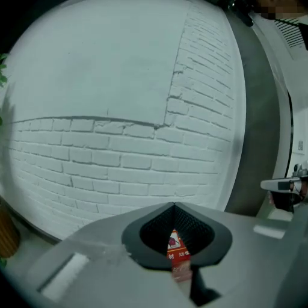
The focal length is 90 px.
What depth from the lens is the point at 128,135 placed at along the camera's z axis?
337mm

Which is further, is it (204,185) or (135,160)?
(204,185)

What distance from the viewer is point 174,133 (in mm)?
349

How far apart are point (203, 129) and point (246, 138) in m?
0.274

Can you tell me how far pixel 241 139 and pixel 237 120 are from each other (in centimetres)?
11.3

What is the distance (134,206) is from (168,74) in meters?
0.590

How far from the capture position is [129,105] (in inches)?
12.43

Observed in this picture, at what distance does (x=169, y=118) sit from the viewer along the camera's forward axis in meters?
0.338

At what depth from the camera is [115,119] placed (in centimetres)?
32.3

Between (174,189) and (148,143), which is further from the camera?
(174,189)

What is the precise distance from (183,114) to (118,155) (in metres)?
0.303

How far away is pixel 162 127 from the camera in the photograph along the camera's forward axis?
342 millimetres

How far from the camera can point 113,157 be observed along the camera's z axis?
34.5cm

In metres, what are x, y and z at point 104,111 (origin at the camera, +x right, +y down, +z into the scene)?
(-0.189, -0.159, 0.311)

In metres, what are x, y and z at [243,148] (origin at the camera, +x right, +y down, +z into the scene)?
(0.474, -0.030, 0.347)

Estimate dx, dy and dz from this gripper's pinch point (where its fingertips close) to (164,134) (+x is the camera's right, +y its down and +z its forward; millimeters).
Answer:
(11, -128, 240)

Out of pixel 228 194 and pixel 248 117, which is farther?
pixel 228 194

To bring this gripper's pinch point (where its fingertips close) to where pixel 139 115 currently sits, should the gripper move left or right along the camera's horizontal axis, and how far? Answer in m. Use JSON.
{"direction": "left", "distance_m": 0.083}

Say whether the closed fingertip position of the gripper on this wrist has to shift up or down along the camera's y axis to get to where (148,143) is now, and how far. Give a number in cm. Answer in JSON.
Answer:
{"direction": "up", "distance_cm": 9.2}

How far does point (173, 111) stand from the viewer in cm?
33.4

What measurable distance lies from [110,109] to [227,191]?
28.20 inches

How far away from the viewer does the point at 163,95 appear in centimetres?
31.8

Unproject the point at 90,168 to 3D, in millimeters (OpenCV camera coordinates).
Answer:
(-262, 59, 344)

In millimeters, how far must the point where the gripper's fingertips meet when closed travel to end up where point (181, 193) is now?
332

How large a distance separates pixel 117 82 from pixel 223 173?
0.659 m
